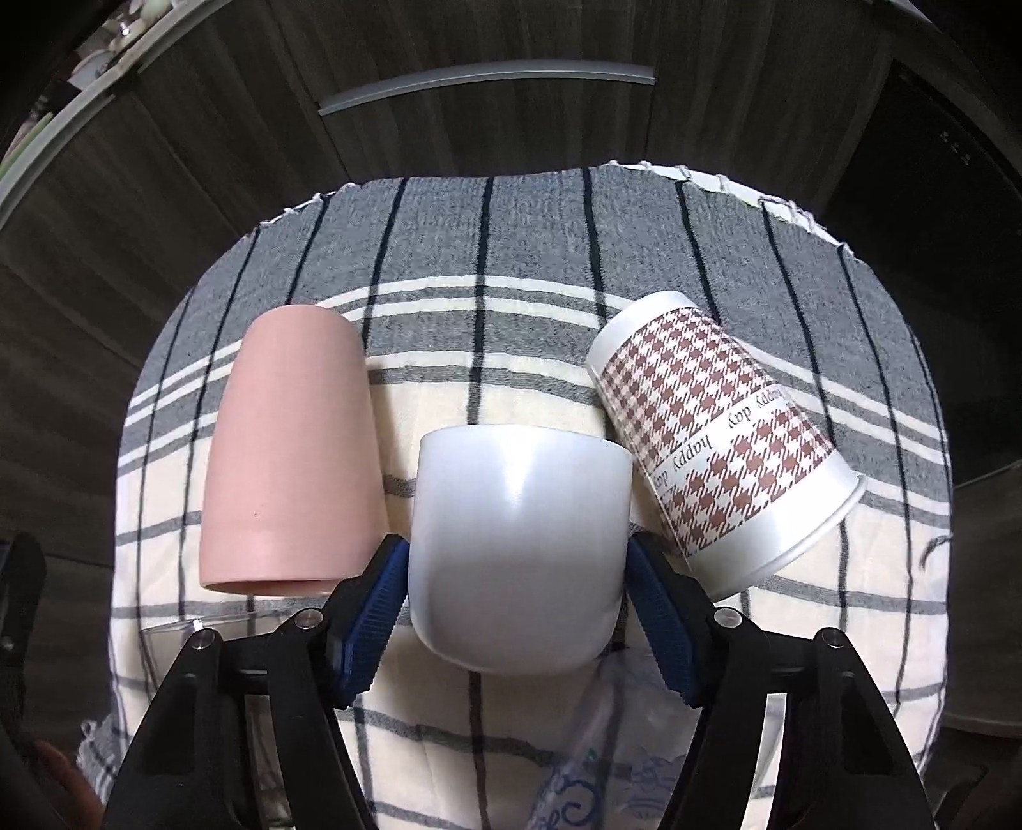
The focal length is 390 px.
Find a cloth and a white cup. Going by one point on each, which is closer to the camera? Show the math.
Cloth: at (480, 289), depth ~ 19.0 cm
White cup: at (519, 517), depth ~ 8.9 cm
Compare the depths: 8.9 < 19.0
Closer: white cup
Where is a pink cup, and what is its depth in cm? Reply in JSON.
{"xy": [292, 511], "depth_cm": 9.7}
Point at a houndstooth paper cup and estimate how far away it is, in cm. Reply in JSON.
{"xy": [747, 482], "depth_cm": 8.9}
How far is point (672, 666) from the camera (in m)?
0.069
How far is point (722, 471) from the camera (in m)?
0.094
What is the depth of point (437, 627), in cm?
9.2
